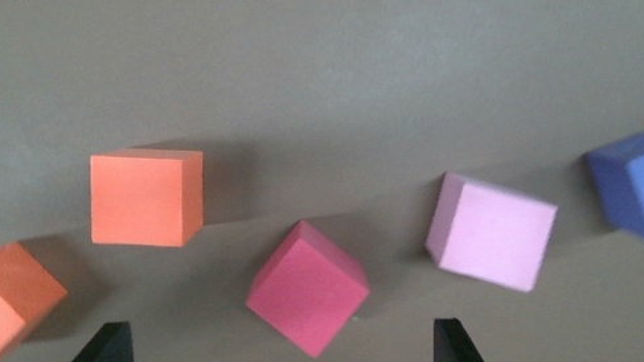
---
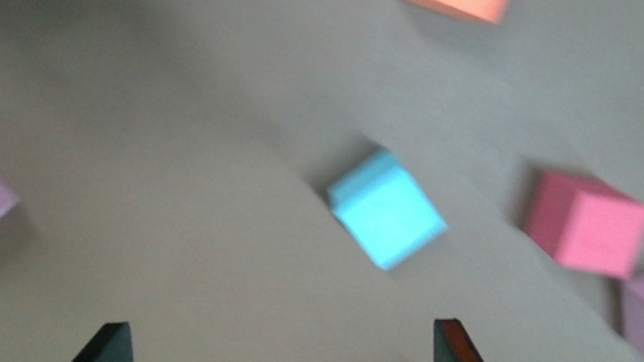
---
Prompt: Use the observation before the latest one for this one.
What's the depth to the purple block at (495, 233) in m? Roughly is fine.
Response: 0.33

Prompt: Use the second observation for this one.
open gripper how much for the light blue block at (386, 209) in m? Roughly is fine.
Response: 0.06

